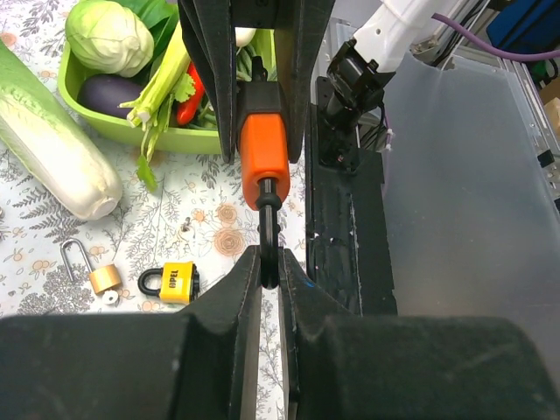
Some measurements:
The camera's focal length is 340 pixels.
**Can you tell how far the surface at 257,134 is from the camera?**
0.135 meters

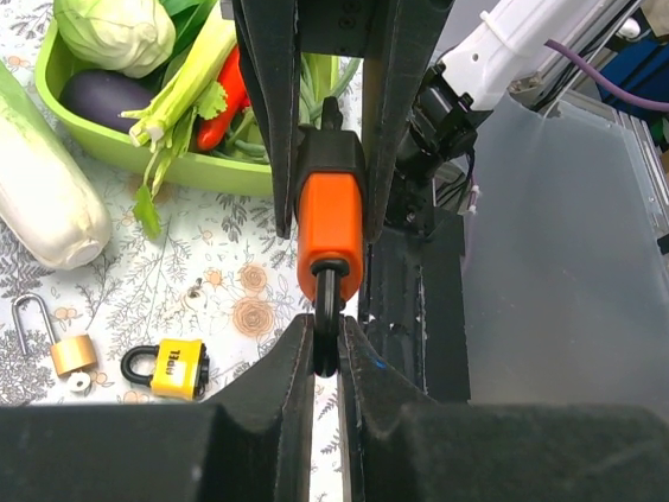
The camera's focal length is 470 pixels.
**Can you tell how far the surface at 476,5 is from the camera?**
0.730 meters

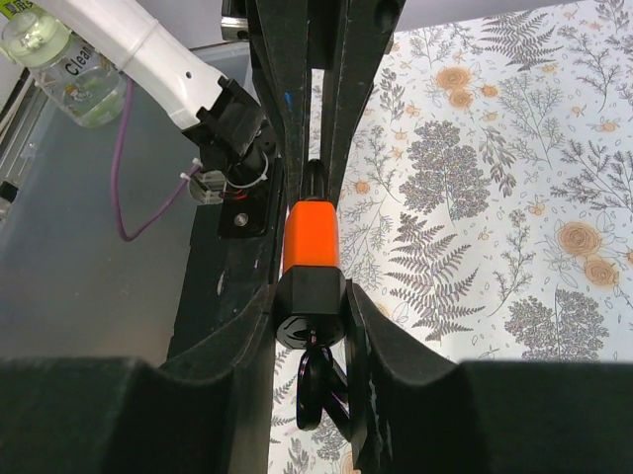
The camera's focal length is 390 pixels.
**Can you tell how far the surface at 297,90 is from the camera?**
0.136 meters

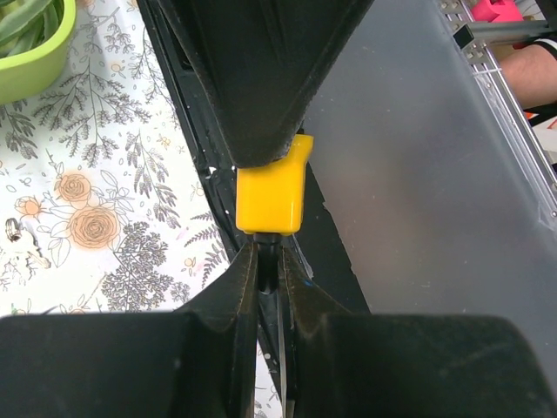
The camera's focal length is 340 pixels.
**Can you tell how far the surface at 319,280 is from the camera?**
0.369 meters

